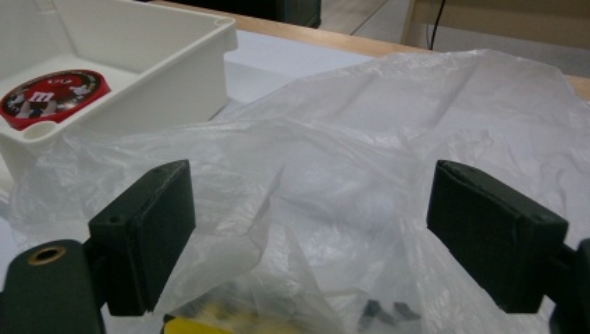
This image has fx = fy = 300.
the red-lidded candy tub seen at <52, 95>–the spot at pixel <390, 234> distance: 239 mm
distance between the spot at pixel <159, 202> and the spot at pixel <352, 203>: 160 mm
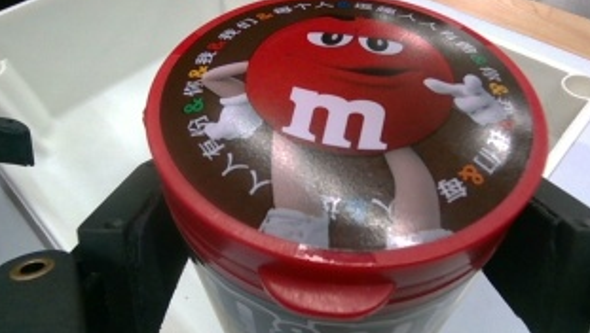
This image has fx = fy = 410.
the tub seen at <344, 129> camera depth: 68 mm
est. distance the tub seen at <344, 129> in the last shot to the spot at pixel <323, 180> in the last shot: 11 mm
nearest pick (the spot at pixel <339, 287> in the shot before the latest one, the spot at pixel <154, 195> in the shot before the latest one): the spot at pixel <154, 195> in the shot before the latest one
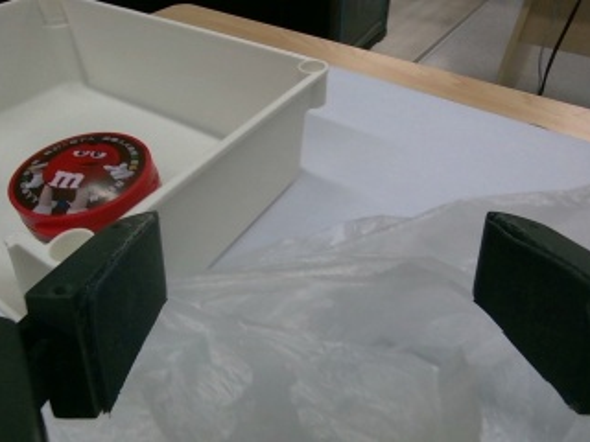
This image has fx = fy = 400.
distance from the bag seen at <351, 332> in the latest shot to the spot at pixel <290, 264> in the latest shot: 56 mm
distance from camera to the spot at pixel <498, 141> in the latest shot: 328 mm
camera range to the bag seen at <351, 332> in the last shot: 207 mm
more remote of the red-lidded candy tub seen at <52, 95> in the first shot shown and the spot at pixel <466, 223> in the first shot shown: the red-lidded candy tub seen at <52, 95> in the first shot shown
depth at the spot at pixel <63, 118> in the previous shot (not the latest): 302 mm
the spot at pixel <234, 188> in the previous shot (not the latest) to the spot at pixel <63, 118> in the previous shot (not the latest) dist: 291 mm
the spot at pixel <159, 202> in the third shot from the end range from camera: 74 mm
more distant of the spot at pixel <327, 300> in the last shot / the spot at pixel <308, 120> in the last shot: the spot at pixel <308, 120> in the last shot
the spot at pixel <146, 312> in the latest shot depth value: 88 mm
